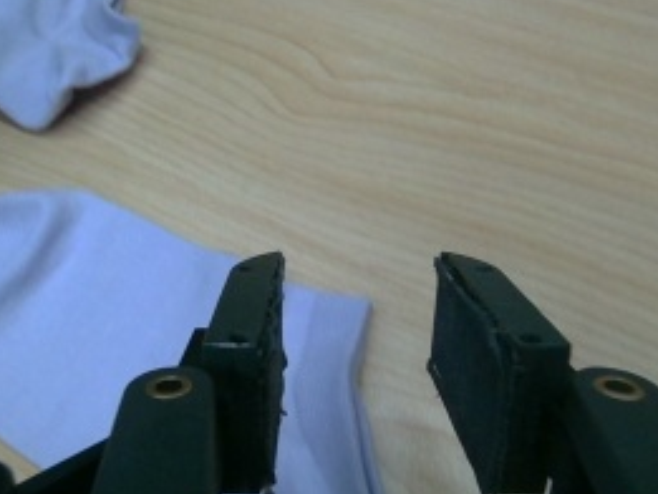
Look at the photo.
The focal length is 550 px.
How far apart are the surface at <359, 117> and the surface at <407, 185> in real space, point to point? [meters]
0.039 meters
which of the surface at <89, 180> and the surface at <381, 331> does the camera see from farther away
the surface at <89, 180>
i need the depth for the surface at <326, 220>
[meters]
0.188 meters
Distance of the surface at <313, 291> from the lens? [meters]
0.169 meters
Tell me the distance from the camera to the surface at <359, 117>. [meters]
0.213 meters
